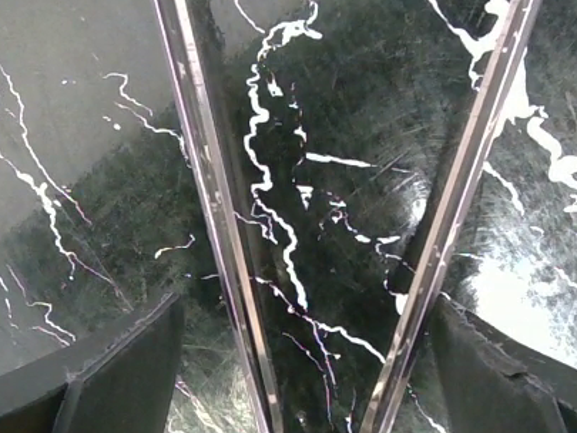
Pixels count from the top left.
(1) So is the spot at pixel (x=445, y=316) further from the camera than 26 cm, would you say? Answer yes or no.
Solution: No
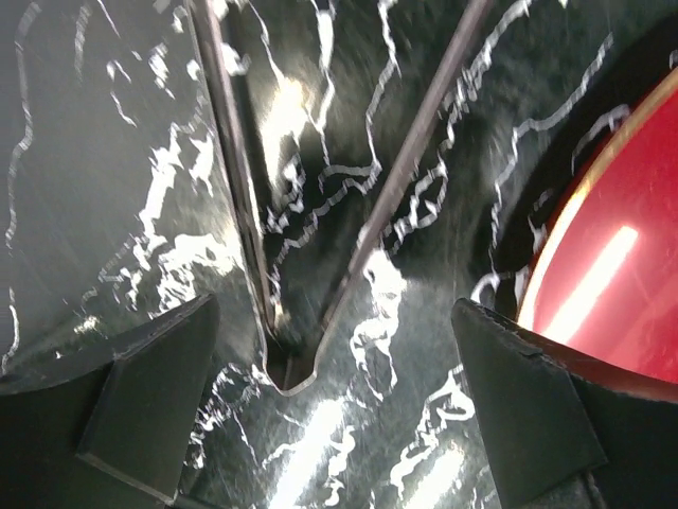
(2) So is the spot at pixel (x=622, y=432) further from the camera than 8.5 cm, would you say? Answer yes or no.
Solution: No
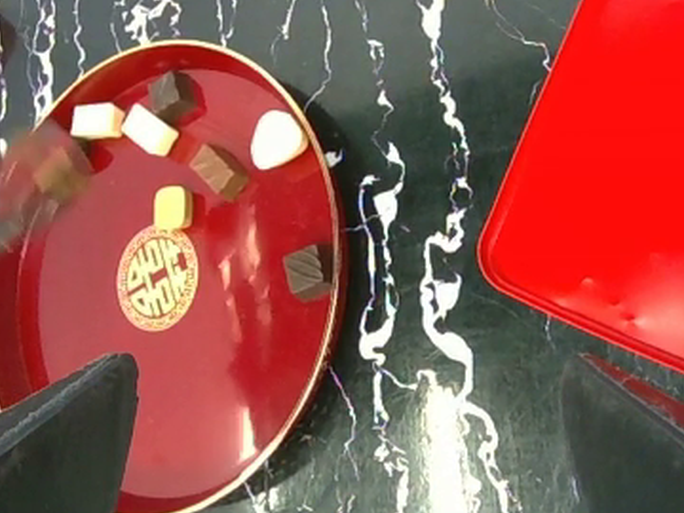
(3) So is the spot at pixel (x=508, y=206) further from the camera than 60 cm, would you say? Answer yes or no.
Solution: No
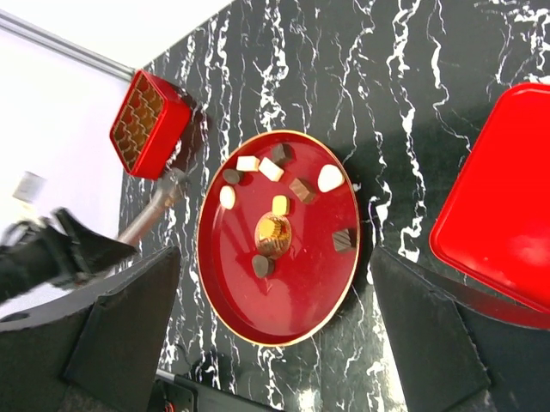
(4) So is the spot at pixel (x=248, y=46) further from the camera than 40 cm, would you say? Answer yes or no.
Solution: Yes
